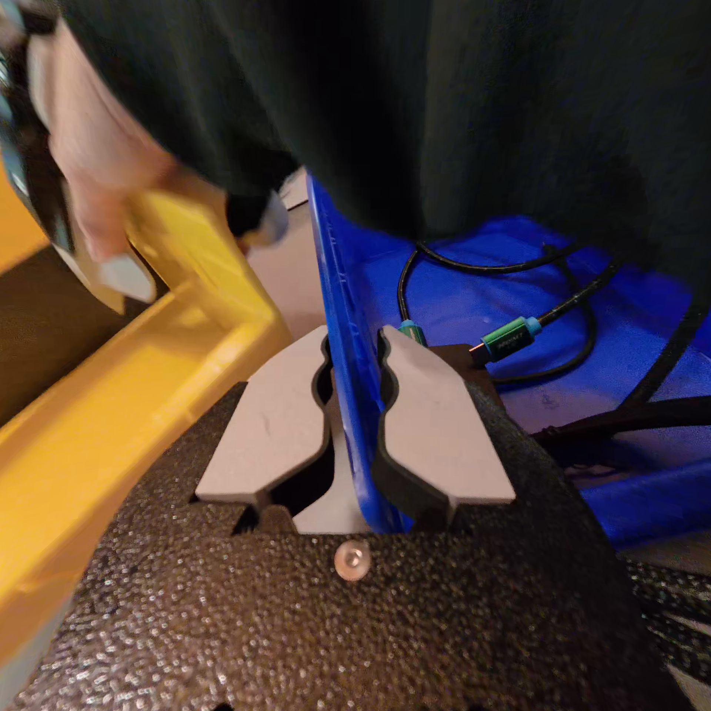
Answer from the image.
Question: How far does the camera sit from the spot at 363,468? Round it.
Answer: About 0.09 m

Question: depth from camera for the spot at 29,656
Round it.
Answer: About 0.16 m

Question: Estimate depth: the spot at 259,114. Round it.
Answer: About 0.08 m

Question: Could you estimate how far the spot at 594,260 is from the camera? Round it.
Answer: About 0.22 m

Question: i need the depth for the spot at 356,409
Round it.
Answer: About 0.10 m

